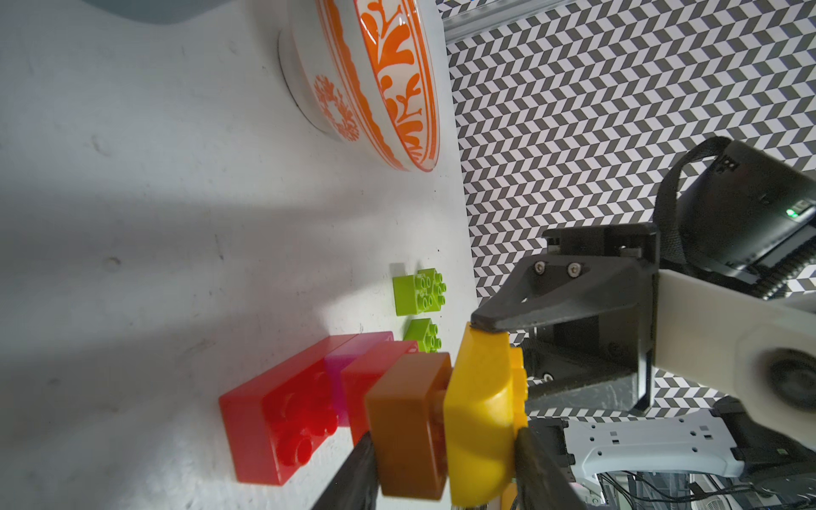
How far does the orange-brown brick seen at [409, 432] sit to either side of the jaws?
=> left by 0.7 centimetres
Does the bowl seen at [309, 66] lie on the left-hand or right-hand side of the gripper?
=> left
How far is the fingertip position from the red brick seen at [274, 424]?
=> 5.6 centimetres
